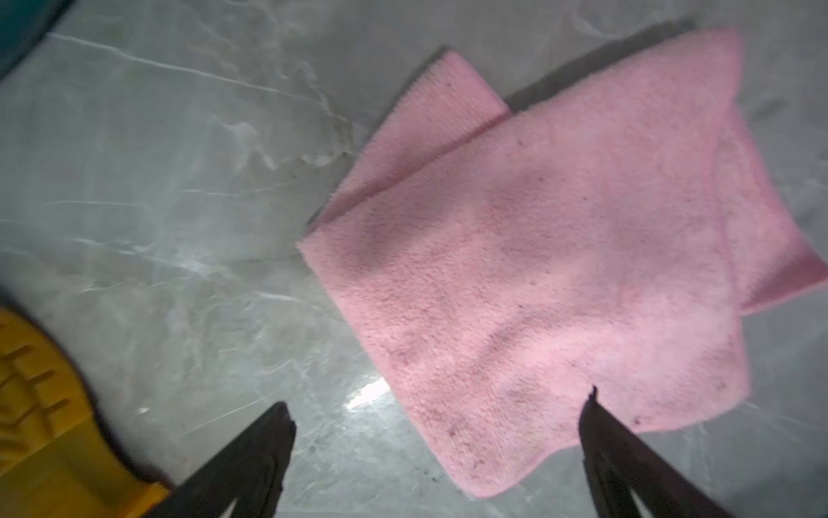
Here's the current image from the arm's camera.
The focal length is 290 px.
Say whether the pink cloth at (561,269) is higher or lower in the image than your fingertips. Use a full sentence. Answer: In the image, the pink cloth at (561,269) appears higher than the fingertips.
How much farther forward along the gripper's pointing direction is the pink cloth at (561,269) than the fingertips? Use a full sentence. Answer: The axial distance from the jaws to the pink cloth at (561,269) is 0.046 m.
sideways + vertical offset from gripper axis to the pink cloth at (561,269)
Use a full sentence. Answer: To line the gripper up with the pink cloth at (561,269) in its own frame, it should move 0.058 m to the right and 0.028 m up.
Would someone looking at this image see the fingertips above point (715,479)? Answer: Yes.
